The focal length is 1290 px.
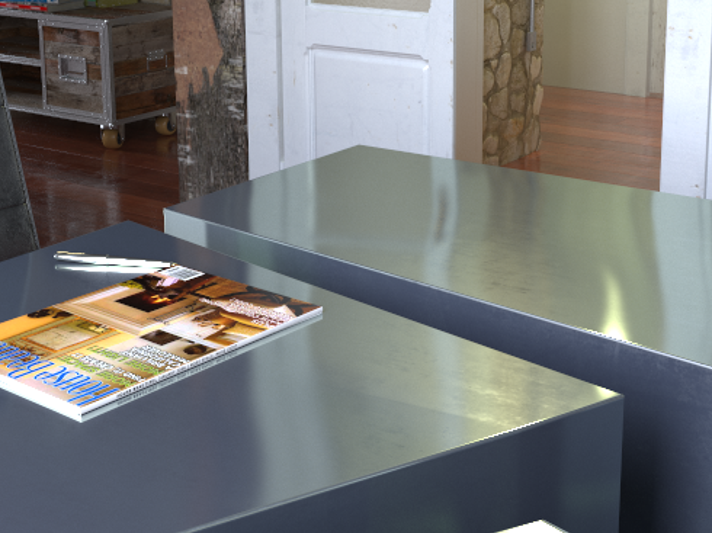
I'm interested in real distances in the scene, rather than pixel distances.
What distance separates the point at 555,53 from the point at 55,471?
5.17 m

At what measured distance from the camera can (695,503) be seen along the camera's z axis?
1228mm

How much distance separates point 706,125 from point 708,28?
200mm

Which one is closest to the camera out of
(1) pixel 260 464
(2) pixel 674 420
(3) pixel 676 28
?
(1) pixel 260 464

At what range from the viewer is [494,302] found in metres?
1.34

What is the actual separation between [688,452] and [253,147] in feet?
7.42

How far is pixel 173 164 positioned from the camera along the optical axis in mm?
4600

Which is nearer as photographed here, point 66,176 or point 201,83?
point 201,83

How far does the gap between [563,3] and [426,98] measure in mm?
3009

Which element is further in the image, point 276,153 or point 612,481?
point 276,153

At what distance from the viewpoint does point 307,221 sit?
1622 millimetres

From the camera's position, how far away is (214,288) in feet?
4.50

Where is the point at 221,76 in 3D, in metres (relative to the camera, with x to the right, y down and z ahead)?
(-0.36, -0.50, 3.39)

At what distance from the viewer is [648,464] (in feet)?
4.11

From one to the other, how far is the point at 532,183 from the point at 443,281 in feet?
1.40

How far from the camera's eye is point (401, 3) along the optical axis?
2994mm

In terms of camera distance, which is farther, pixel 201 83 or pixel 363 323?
pixel 201 83

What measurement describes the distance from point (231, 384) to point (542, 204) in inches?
26.2

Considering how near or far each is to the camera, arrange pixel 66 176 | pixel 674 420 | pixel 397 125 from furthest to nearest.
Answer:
1. pixel 66 176
2. pixel 397 125
3. pixel 674 420

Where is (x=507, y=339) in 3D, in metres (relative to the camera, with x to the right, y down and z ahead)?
(0.16, 0.07, 1.34)

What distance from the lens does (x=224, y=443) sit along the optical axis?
3.43 feet

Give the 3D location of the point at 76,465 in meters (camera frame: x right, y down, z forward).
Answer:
(-0.21, 0.15, 1.01)

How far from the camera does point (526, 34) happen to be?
179 inches
